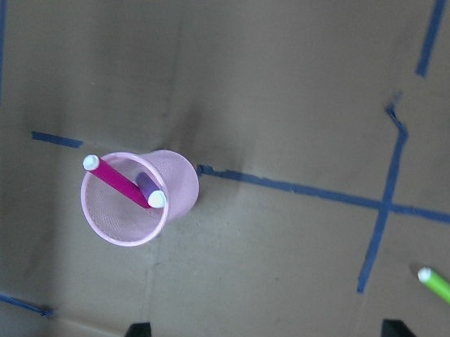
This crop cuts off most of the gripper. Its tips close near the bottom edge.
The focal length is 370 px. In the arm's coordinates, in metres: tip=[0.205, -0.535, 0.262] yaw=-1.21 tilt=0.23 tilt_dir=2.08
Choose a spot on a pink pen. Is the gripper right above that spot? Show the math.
Pink pen: at (99, 167)
Where the gripper would land: (300, 216)
Offset right in the image ~ -0.170 m
Offset up in the image ~ 0.063 m
Image right, in the arm's axes = (cos(yaw), sin(yaw)) = (cos(-1.21), sin(-1.21)) = (0.353, -0.936)
Image up, in the arm's axes = (-sin(yaw), cos(yaw)) = (0.936, 0.353)
Move = offset right * image right + offset up * image up = -0.170 * (0.353, -0.936) + 0.063 * (0.936, 0.353) = (-0.001, 0.181) m
Target = tip + move = (0.205, -0.535) + (-0.001, 0.181) = (0.204, -0.354) m
Length of the move = sqrt((-0.001)**2 + 0.181**2) = 0.181 m
Lined up (within 0.02 m)? 0.181 >= 0.02, so no
